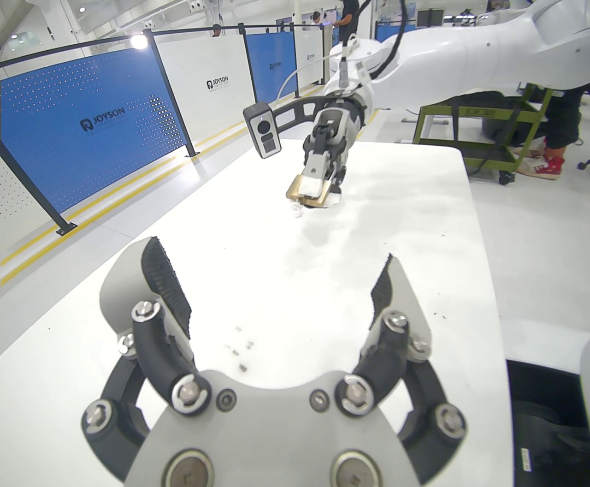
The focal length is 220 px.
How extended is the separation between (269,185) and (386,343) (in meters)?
0.49

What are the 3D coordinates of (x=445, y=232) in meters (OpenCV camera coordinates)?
(0.267, -0.021, 0.345)

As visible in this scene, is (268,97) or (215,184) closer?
(215,184)

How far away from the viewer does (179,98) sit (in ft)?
7.05

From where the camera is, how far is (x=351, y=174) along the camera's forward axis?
0.52 meters

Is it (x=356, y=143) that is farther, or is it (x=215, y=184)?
(x=356, y=143)

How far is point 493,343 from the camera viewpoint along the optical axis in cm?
21.7

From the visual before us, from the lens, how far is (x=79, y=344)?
10.78 inches

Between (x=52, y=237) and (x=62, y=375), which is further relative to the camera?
(x=52, y=237)

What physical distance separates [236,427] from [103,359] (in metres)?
0.30

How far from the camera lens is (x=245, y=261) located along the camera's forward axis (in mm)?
352

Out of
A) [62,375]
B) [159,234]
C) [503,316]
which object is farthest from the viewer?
[503,316]

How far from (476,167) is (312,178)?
1932 millimetres

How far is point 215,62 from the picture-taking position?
2.39 metres

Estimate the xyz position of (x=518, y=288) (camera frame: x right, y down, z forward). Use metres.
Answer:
(1.043, 0.188, 0.888)

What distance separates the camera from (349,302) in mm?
278

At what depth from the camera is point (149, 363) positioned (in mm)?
62

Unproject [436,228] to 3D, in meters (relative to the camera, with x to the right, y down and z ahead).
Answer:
(0.258, -0.028, 0.353)

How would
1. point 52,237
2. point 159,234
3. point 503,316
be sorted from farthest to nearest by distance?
point 52,237
point 503,316
point 159,234

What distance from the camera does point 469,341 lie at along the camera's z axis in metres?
0.22

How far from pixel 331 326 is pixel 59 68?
7.565ft

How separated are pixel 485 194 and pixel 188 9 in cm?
461.6

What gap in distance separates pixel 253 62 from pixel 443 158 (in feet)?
11.00
